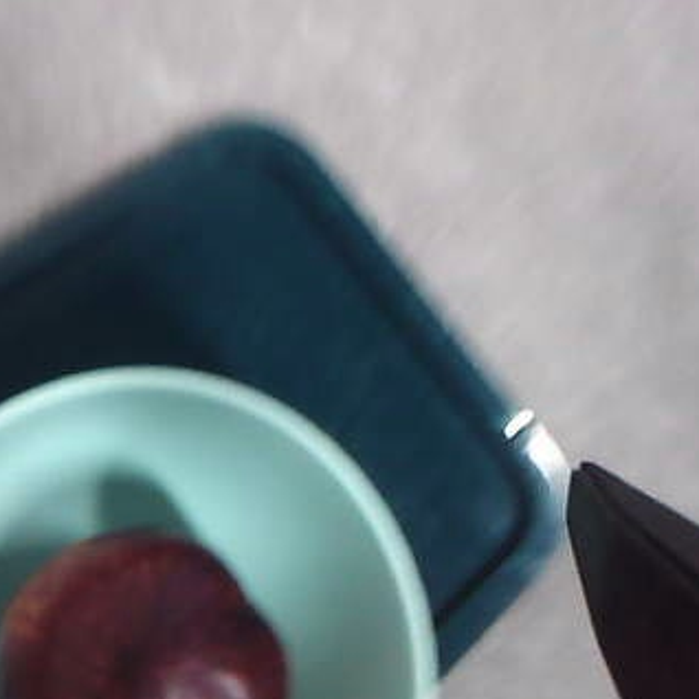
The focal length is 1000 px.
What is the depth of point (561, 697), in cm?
28.5
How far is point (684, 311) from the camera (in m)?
0.345
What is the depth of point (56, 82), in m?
0.301
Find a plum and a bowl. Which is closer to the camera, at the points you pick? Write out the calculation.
Plum: pixel (139, 660), depth ≈ 19.9 cm
Bowl: pixel (370, 546), depth ≈ 23.2 cm
Comparison: 19.9 < 23.2
Answer: plum
